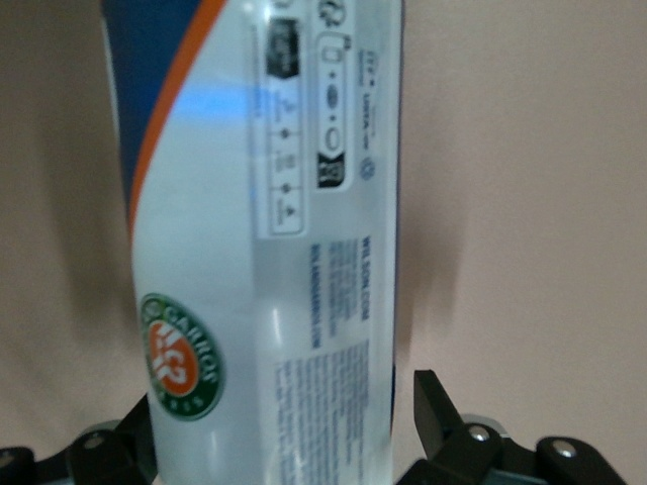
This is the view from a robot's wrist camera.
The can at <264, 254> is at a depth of 82 mm.
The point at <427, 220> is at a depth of 154 mm.
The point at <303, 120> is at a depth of 79 mm.
